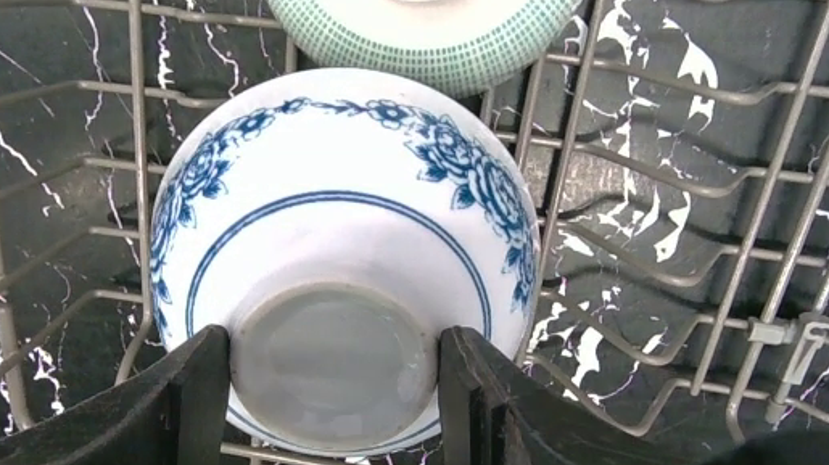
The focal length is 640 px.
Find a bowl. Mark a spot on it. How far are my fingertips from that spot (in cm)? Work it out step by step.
Where the fingertips would meet: pixel (338, 338), depth ≈ 14.9 cm
Bowl: pixel (345, 216), depth ≈ 13.9 cm
Forward = object depth − fingertip depth = 13.9 − 14.9 = -1.0 cm
Right of the fingertips ≈ 0.2 cm
Down from the fingertips ≈ -2.8 cm
Straight-line distance = √(forward² + right² + down²) = √((-1.0)² + 0.2² + (-2.8)²) = 3.0 cm
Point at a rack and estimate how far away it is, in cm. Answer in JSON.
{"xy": [813, 332], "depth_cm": 23.5}
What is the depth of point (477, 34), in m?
0.166
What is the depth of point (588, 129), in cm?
22.4
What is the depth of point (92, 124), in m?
0.247
